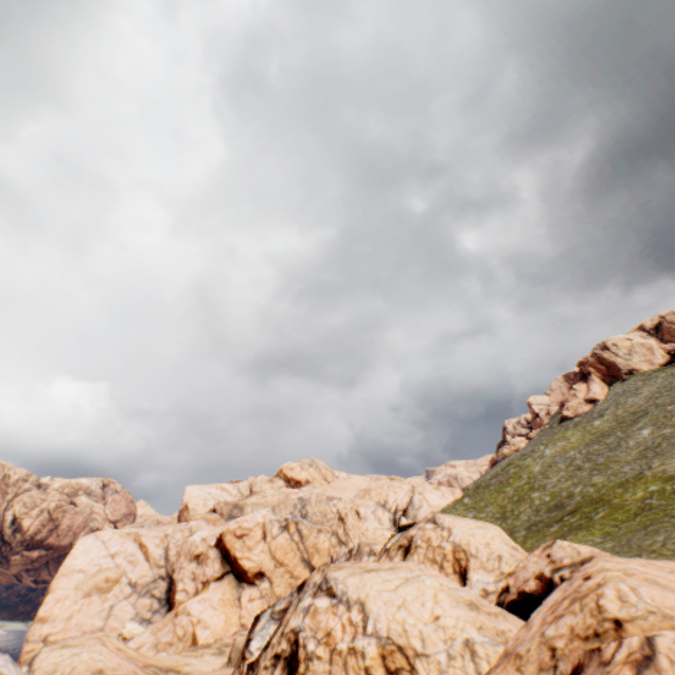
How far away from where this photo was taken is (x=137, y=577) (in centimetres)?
7148

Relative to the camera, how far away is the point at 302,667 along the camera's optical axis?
16.7 m

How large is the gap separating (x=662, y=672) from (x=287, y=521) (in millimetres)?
65120

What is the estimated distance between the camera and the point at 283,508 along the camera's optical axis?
7204 centimetres

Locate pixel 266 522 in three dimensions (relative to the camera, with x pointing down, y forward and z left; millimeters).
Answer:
(27588, 69383, 10844)

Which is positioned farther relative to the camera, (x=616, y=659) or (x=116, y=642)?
(x=116, y=642)

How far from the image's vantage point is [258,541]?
2667 inches

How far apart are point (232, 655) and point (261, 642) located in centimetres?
1724

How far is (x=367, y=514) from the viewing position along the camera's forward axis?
80104mm

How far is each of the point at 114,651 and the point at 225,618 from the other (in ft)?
104

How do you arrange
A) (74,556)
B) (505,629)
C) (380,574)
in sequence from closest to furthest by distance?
(505,629) → (380,574) → (74,556)

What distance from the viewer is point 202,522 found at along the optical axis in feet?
258

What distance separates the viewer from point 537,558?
21130 mm

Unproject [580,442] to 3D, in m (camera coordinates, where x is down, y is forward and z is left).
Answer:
(17.64, 79.83, -40.70)

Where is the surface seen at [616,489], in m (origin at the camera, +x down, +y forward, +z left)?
(15.34, 48.03, -27.97)

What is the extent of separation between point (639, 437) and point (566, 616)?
225ft

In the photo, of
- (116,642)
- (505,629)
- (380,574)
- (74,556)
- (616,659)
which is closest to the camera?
(616,659)

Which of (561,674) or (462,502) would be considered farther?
(462,502)

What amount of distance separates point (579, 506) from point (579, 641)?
46.2m

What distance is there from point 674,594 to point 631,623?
2994 mm

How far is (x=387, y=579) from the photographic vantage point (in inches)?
735

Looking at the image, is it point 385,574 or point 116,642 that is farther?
point 116,642

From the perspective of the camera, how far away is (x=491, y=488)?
255ft
